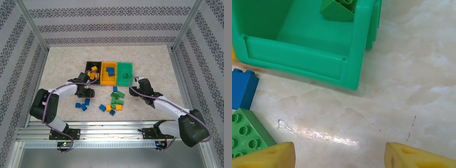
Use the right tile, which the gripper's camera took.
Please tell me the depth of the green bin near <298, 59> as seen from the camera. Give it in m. About 0.152m.
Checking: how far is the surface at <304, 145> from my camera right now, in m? The surface at <304, 145> sits about 0.168m away.
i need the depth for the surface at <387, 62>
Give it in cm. I'd say 18.3cm.
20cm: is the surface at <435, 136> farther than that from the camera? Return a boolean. False
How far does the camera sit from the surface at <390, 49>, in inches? Looks like 7.3in.
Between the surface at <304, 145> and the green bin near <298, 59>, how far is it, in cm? About 8.1cm, straight-line.
